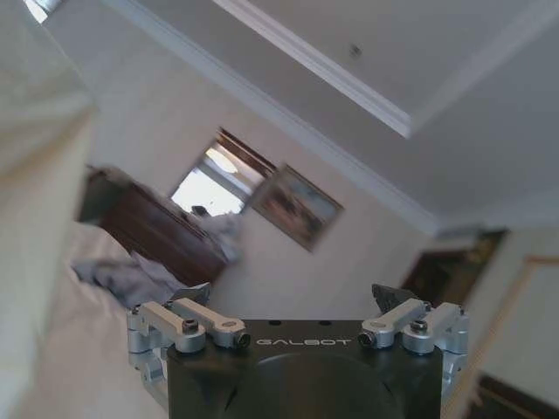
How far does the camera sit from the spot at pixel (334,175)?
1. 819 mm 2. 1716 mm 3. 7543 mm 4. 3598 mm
4. 3598 mm
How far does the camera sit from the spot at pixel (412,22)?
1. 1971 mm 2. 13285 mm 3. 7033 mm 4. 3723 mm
1. 1971 mm
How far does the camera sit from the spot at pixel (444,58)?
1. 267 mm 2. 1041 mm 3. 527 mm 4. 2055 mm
4. 2055 mm
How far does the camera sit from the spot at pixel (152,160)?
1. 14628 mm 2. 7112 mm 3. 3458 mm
3. 3458 mm
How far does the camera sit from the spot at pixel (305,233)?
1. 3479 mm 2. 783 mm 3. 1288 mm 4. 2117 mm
1. 3479 mm
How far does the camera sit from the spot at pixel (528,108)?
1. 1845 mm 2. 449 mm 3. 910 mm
1. 1845 mm
